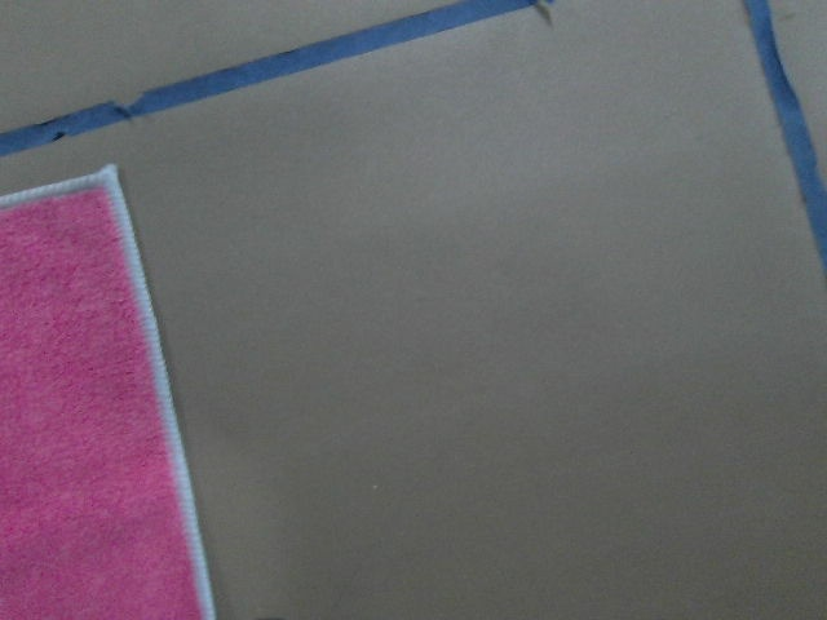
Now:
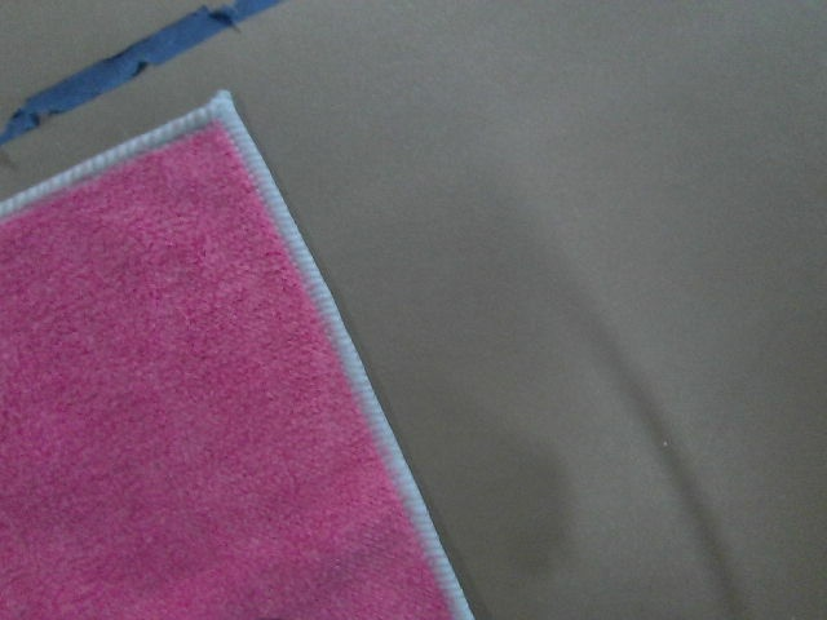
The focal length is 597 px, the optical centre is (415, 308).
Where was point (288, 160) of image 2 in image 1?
[148, 223]
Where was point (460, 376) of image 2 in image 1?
[238, 405]
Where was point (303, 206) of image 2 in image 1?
[151, 258]
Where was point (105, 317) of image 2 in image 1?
out of view
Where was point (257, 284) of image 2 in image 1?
[105, 309]
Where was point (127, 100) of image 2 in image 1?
[44, 157]
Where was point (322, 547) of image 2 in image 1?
[110, 508]
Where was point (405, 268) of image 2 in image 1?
[215, 318]
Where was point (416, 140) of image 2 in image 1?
[242, 227]
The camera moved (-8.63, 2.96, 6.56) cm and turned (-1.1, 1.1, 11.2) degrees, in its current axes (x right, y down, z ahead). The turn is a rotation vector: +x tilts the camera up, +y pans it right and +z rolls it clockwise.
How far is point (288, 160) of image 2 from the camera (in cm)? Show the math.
Same point in image 1: (148, 223)
Lens distortion: small
Corrected for the turn = (148, 223) rotated by (1.1, -1.1, -11.2) degrees = (121, 266)
Parallax in x = 121 - 288 = -167 px
Pixels from centre = 121 - 415 = -294 px
Depth = (focal length × move right - pixels from centre × move ahead) / parallax = (597 × (-8.63) - (-294) × 6.56) / (-167) = (-5152.11 - (-1928.64)) / (-167) = -3223.47 / (-167) = 19.3 cm
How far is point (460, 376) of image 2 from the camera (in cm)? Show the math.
Same point in image 1: (238, 405)
Lens distortion: small
Corrected for the turn = (238, 405) rotated by (1.1, -1.1, -11.2) degrees = (247, 428)
Parallax in x = 247 - 460 = -213 px
Pixels from centre = 247 - 415 = -168 px
Depth = (focal length × move right - pixels from centre × move ahead) / parallax = (597 × (-8.63) - (-168) × 6.56) / (-213) = (-5152.11 - (-1102.08)) / (-213) = -4050.03 / (-213) = 19.0 cm
